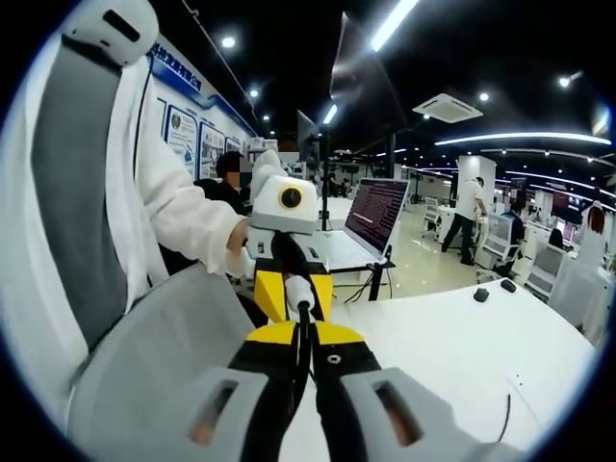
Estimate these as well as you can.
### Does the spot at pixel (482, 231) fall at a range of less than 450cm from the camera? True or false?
True.

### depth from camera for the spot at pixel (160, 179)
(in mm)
273mm.

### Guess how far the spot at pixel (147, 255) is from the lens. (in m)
0.245m.

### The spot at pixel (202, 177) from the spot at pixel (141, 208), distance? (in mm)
2558mm.

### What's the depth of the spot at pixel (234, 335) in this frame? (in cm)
36.1cm.

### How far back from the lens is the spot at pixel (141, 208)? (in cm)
24.8cm.

